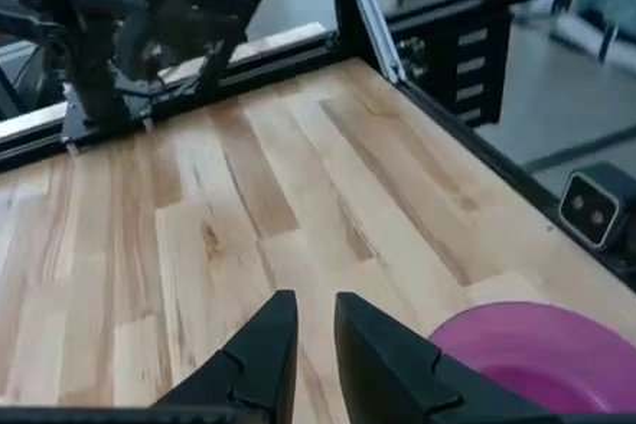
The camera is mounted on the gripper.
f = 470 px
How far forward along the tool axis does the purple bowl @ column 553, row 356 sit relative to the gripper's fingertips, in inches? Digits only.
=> 5.5
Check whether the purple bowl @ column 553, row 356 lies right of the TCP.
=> yes
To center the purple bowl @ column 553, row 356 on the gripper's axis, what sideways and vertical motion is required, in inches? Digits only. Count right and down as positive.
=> (6.1, 4.1)
